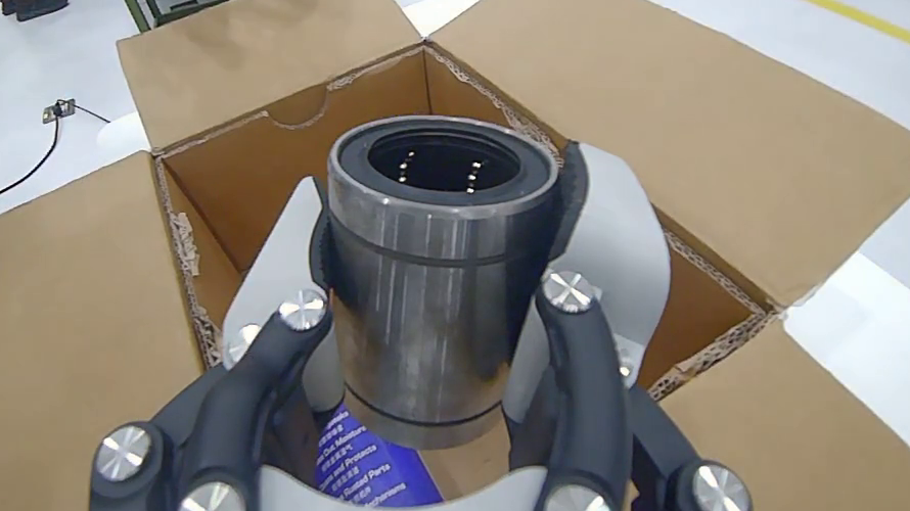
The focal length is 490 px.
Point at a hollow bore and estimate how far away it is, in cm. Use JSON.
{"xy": [424, 319], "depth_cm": 10.0}
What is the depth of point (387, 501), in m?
0.258
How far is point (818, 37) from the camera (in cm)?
155.9
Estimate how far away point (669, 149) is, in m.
0.265
